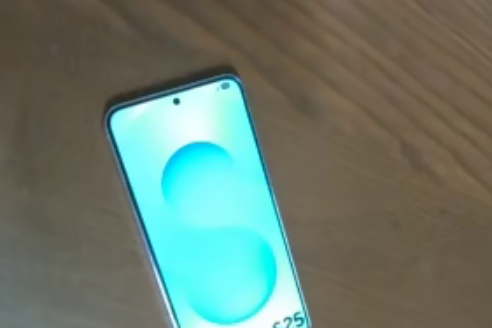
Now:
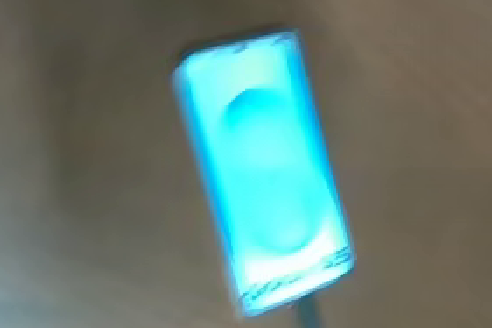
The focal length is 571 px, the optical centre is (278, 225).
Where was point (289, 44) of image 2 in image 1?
[233, 91]
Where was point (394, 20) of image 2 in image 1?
[351, 57]
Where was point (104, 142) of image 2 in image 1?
[24, 219]
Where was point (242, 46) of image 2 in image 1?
[180, 100]
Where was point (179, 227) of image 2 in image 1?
[116, 303]
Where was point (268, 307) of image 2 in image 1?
out of view
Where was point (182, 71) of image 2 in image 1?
[112, 132]
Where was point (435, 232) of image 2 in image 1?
[397, 280]
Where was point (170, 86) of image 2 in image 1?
[99, 150]
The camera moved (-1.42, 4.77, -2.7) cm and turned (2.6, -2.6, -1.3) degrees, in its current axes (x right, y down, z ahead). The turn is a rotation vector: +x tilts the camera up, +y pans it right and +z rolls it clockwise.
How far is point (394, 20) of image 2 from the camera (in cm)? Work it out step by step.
Same point in image 1: (351, 57)
Lens distortion: small
Without the rotation = (351, 57) rotated by (-2.6, 2.6, 1.3) degrees = (380, 86)
Disparity in y = 86 - 20 = 66 px
Pixels from centre = 86 - 225 = -139 px
Depth = (focal length * move down - pixels from centre * move ahead) / disparity = (571 * 4.77 - (-139) * (-2.7)) / 66 = (2723.67 - 375.3) / 66 = 2348.37 / 66 = 35.6 cm
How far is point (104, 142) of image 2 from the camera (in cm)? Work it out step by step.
Same point in image 1: (24, 219)
Lens distortion: small
Without the rotation = (24, 219) rotated by (-2.6, 2.6, 1.3) degrees = (54, 239)
Disparity in y = 239 - 142 = 97 px
Pixels from centre = 239 - 225 = 14 px
Depth = (focal length * move down - pixels from centre * move ahead) / disparity = (571 * 4.77 - 14 * (-2.7)) / 97 = (2723.67 - (-37.8)) / 97 = 2761.47 / 97 = 28.5 cm
